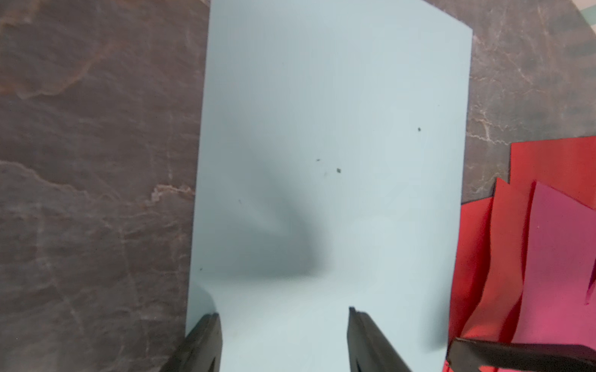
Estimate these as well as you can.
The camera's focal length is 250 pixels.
- line length the blue paper @ x=333, y=105 to pixel x=0, y=334: 5 inches.
- closer to viewer the blue paper @ x=333, y=105 vs pixel x=155, y=206: Pixel x=155, y=206.
- pixel x=238, y=88 observed depth: 4 inches.
- depth at pixel x=405, y=196: 6 inches.
- pixel x=440, y=118 depth value: 6 inches.
- measured depth of pixel x=228, y=262: 4 inches.
- distance from pixel x=405, y=196 to pixel x=228, y=262: 4 inches.
